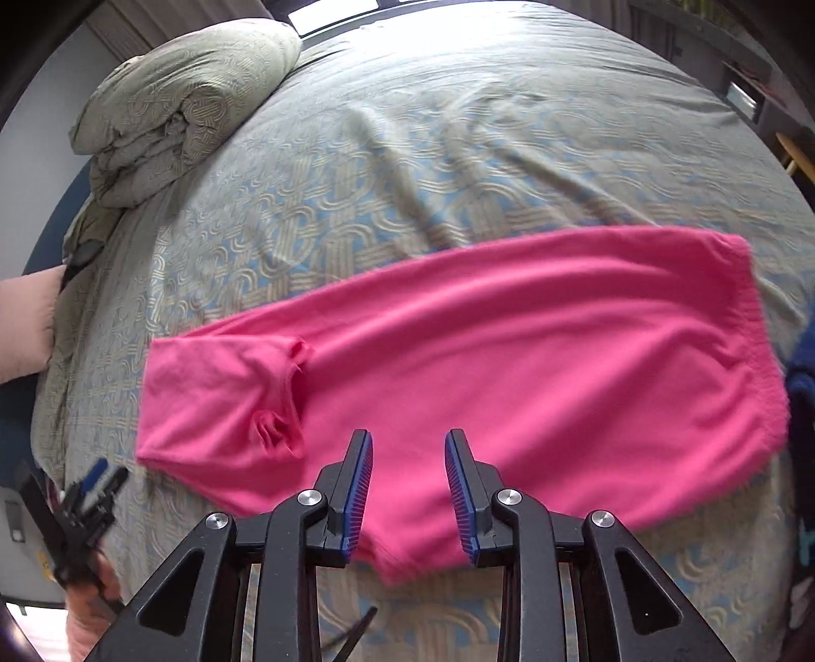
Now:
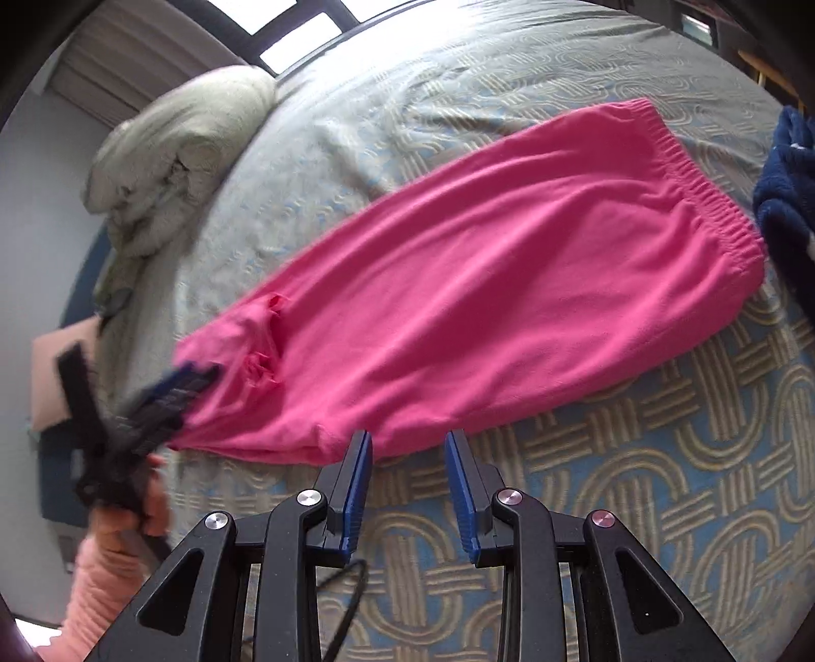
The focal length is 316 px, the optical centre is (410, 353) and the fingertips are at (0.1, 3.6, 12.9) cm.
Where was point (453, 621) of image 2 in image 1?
out of view
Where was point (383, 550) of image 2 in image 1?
[416, 633]
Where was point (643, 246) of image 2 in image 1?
[705, 402]
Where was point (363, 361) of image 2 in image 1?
[424, 468]
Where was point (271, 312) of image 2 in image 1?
[292, 365]
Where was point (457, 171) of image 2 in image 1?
[548, 250]
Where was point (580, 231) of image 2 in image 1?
[663, 374]
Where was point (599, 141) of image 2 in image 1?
[695, 272]
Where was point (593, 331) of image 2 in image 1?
[649, 480]
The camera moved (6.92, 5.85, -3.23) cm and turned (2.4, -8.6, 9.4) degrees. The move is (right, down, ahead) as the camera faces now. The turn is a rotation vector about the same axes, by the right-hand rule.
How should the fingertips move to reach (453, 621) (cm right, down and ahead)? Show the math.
Same point in image 1: out of view, so can't triangulate
Depth by eye ≈ 12.5 cm
Right of the camera ≈ 2.3 cm
Down from the camera ≈ 14.6 cm
From the fingertips = (right, down, depth) - fingertips = (2.3, 14.6, 12.5) - (0.1, 3.6, 12.9) = (2.2, 11.0, -0.4) cm
Would the fingertips close on that exact spot? no
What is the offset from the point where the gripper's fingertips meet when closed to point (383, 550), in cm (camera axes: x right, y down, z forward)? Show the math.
Same point in image 1: (416, 633)
Lens distortion: too large to triangulate
Depth by eye ≈ 15.8 cm
Right of the camera ≈ -1.6 cm
Down from the camera ≈ 11.5 cm
From the fingertips = (right, down, depth) - fingertips = (-1.6, 11.5, 15.8) - (0.1, 3.6, 12.9) = (-1.7, 7.9, 2.9) cm
Would the fingertips close on that exact spot? no
